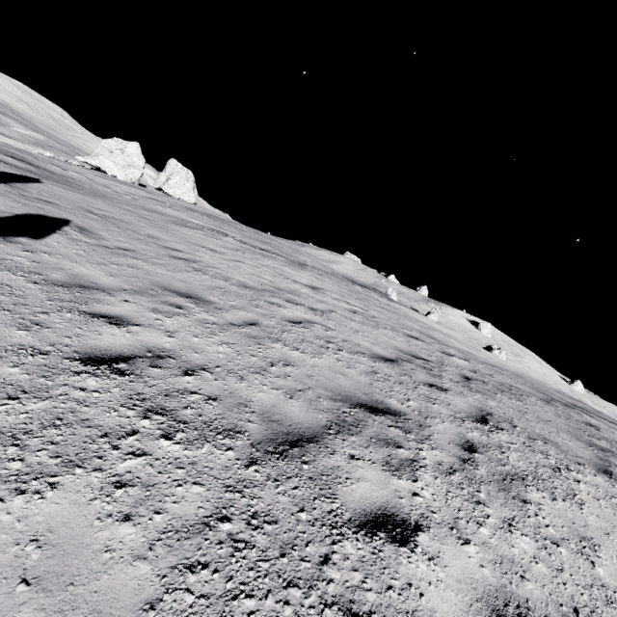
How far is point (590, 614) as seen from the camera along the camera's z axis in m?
2.56

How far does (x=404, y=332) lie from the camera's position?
10836 millimetres

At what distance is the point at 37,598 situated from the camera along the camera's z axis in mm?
1523

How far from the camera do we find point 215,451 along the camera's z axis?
109 inches

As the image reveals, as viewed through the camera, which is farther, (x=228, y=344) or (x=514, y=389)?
(x=514, y=389)

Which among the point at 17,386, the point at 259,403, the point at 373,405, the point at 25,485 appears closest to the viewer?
the point at 25,485

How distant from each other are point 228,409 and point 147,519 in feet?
4.57

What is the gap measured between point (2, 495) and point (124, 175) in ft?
159

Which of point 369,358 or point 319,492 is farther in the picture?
point 369,358

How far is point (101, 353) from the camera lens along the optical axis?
137 inches

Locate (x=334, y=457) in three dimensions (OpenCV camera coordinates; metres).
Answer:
(0.27, 1.57, 3.25)

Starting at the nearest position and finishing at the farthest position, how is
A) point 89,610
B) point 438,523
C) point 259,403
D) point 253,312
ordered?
point 89,610, point 438,523, point 259,403, point 253,312

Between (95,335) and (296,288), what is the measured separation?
7.45 meters

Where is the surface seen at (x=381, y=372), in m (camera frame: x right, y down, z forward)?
(1.43, 1.26, 6.05)

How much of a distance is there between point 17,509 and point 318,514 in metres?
2.01

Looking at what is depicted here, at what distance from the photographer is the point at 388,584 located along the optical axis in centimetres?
221

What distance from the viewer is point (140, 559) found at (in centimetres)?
182

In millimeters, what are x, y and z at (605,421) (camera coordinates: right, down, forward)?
(10175, 3876, 10555)

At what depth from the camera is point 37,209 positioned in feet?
25.8

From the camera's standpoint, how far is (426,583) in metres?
2.32

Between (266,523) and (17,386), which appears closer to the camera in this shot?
(266,523)

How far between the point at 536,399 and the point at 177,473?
909 cm

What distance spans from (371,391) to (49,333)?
4402 millimetres
